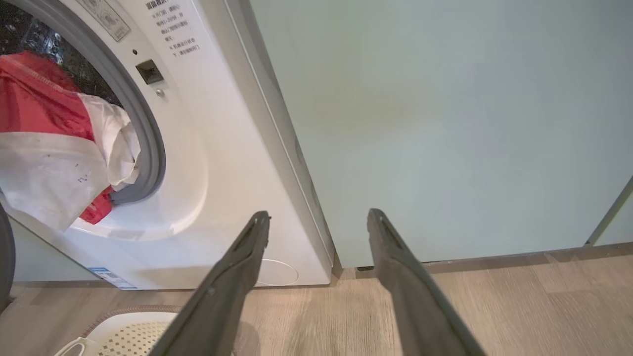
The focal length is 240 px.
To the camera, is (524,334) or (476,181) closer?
(476,181)

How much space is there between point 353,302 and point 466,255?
23.0 centimetres

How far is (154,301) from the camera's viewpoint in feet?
1.999

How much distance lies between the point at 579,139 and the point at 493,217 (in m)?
0.139

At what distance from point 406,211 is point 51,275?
96.0 centimetres

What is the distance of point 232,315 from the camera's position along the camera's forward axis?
68 mm

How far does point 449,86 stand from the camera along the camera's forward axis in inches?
9.13

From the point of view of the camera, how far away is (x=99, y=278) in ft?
2.029

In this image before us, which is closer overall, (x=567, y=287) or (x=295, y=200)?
(x=295, y=200)

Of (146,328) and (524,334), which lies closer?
(524,334)

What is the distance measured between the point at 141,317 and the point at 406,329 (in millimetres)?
554

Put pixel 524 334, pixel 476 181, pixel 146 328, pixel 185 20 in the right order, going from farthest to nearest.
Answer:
pixel 146 328 → pixel 524 334 → pixel 476 181 → pixel 185 20

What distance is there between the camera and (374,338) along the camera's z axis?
42.9cm

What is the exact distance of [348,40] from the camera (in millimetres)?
212

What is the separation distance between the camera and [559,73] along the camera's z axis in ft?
0.714

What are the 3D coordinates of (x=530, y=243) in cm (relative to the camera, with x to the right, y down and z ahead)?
(34.9, 10.8, 38.0)

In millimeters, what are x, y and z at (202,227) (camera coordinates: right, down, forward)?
(-189, 86, 403)

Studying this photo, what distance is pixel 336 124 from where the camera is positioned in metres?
0.265

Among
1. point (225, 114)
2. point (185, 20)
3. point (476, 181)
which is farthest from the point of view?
point (476, 181)

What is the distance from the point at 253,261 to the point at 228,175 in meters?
0.258

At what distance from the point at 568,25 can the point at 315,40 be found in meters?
0.218

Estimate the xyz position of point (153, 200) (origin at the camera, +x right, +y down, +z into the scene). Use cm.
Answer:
(-27.1, 4.1, 40.1)

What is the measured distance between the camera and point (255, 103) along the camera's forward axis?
10.17 inches
